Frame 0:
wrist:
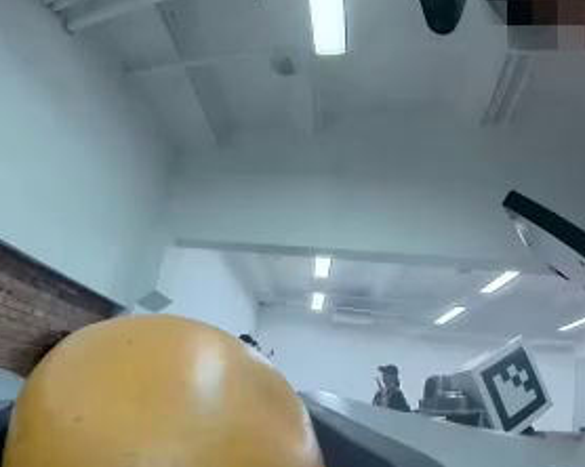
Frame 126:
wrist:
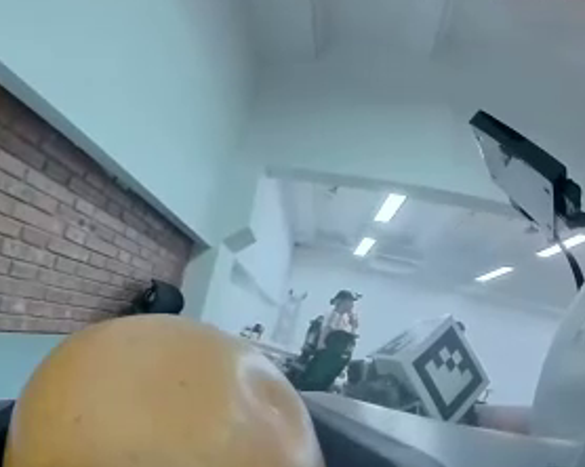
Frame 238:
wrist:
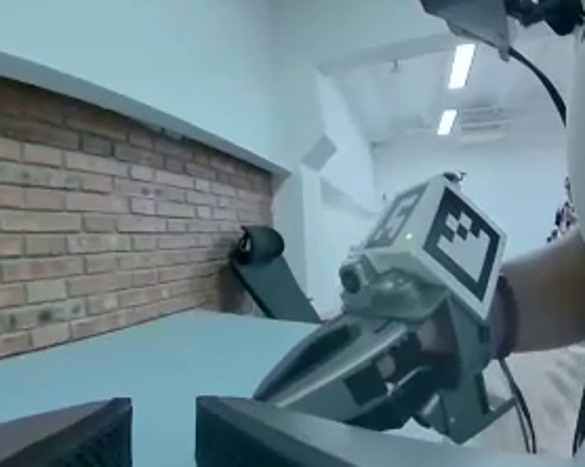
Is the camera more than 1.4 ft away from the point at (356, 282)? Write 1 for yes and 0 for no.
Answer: 0
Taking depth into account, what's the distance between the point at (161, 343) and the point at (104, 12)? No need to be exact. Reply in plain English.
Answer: They're about 3 ft apart.
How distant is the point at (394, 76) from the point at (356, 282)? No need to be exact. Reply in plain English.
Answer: Best guess: 14 ft.
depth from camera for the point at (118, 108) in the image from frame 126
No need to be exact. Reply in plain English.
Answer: That's 3 ft.
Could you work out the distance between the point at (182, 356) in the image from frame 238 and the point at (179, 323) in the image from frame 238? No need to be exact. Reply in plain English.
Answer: About 1 ft, straight-line.
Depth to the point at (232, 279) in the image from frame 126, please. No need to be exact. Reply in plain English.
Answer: It's 10 ft away.
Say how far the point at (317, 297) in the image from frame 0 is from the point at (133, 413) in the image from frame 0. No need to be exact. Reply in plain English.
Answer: Best guess: 20 ft.
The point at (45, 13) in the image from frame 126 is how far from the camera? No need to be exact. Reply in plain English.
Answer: Its depth is about 2 ft.
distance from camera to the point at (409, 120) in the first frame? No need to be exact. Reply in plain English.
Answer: Looks like 10 ft.
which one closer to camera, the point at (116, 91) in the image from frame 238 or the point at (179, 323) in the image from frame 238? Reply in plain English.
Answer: The point at (116, 91) in the image from frame 238 is closer to the camera.
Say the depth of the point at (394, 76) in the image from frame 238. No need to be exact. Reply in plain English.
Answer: Close to 13 ft.
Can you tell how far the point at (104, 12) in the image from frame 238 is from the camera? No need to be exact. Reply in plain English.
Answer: Roughly 2 ft from the viewpoint.
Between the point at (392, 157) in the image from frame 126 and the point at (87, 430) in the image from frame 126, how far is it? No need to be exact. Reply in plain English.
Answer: I'd say 8 ft.
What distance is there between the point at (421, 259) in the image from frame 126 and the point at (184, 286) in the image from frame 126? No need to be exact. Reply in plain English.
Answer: I'd say 17 ft.
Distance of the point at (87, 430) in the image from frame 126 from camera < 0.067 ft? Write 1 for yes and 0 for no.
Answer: 0
